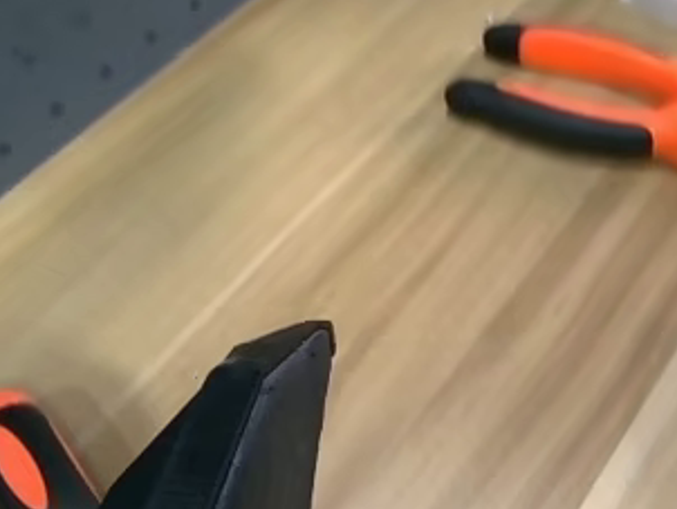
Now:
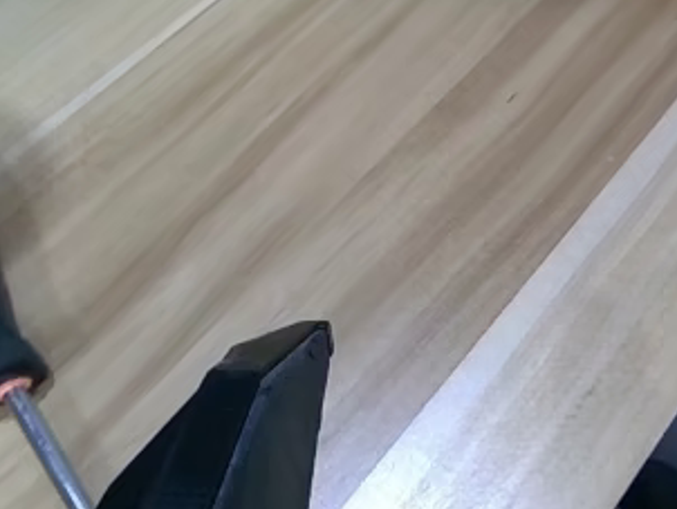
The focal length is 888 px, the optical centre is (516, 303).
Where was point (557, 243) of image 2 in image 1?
[614, 447]
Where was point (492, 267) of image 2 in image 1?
[556, 477]
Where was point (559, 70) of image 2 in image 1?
[599, 278]
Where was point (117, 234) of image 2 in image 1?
hidden
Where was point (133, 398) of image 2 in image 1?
out of view
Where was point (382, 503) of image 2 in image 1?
out of view
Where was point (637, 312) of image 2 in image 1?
out of view
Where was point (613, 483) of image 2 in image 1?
out of view
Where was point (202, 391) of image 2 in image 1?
on the gripper
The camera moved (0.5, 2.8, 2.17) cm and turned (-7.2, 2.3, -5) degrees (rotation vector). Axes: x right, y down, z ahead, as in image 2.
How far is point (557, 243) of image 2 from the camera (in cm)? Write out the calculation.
Same point in image 1: (614, 447)
Lens distortion: small
With the camera's turn undone = (614, 447) rotated by (7.2, -2.3, 5) degrees = (569, 340)
Disparity in y = 340 − 243 = 97 px
Pixels from centre = 340 − 303 = 37 px
Depth = (focal length × move down − pixels from centre × move ahead) ÷ disparity = (888 × 2.8 − 37 × 2.17) ÷ 97 = (2486.4 − 80.29) ÷ 97 = 2406.11 ÷ 97 = 24.8 cm
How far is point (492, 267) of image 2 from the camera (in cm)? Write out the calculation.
Same point in image 1: (556, 477)
Lens distortion: small
With the camera's turn undone = (556, 477) rotated by (7.2, -2.3, 5) degrees = (510, 365)
Disparity in y = 365 − 267 = 98 px
Pixels from centre = 365 − 303 = 62 px
Depth = (focal length × move down − pixels from centre × move ahead) ÷ disparity = (888 × 2.8 − 62 × 2.17) ÷ 98 = (2486.4 − 134.54) ÷ 98 = 2351.86 ÷ 98 = 24.0 cm
